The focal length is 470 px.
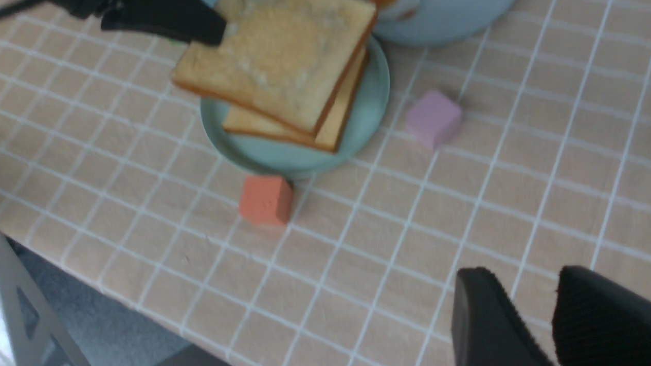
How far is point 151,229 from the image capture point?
1.452ft

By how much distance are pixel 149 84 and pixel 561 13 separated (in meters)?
0.42

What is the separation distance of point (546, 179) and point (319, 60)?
0.21m

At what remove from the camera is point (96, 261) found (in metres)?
0.44

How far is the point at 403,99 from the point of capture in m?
0.44

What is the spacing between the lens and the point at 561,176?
15.23 inches

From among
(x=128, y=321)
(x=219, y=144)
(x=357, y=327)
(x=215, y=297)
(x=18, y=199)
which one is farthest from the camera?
(x=128, y=321)

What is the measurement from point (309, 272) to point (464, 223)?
137 millimetres

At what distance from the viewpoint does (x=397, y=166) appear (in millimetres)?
418

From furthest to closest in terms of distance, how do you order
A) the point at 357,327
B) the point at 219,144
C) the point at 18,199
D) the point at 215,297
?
1. the point at 18,199
2. the point at 219,144
3. the point at 215,297
4. the point at 357,327

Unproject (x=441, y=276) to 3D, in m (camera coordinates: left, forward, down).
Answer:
(-0.094, 0.376, 0.076)

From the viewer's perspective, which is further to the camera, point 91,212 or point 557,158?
point 91,212

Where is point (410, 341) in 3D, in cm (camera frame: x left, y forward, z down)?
(-6.6, 36.3, 12.4)

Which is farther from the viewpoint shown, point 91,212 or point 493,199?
point 91,212

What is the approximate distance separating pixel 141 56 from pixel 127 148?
0.11 m

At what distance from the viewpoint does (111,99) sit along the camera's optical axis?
1.669ft

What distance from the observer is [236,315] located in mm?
398

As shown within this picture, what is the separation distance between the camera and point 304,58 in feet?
1.09

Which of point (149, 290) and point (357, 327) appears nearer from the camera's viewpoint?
point (357, 327)

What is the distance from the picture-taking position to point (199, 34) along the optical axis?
336 mm

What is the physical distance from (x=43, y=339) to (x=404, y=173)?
0.45 meters

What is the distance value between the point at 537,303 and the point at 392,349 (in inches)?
4.62

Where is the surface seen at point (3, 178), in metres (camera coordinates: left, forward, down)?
(0.337, 0.498, -0.004)
